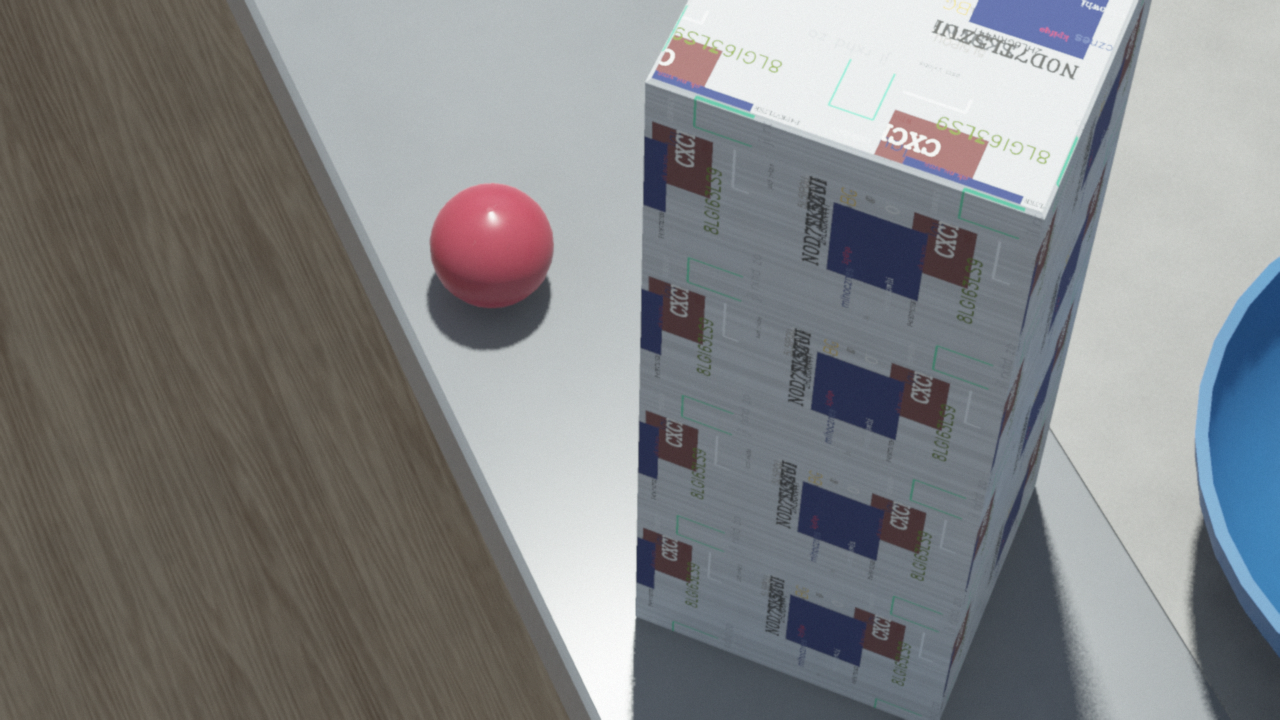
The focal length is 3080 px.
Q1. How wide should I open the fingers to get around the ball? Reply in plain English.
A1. Somewhere near 3.0 cm.

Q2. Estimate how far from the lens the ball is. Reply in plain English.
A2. Around 75.2 cm.

